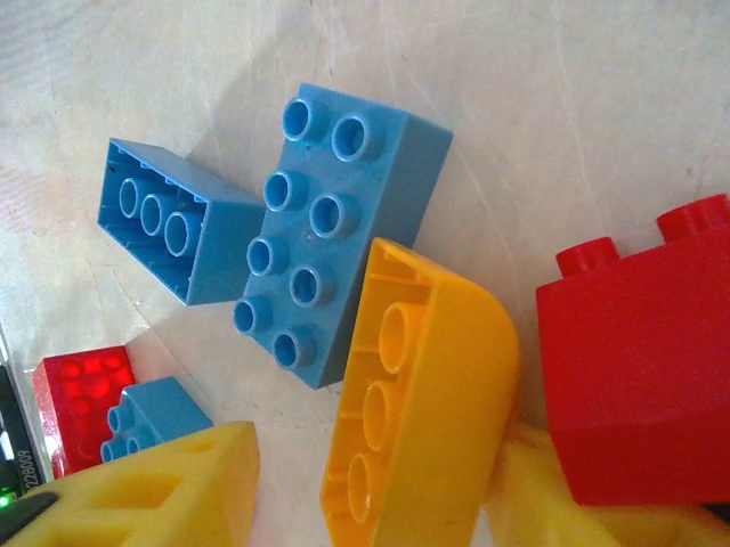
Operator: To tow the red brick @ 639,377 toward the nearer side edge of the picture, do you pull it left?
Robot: No.
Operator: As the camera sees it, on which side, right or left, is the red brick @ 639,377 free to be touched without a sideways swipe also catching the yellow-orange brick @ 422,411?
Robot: Right.
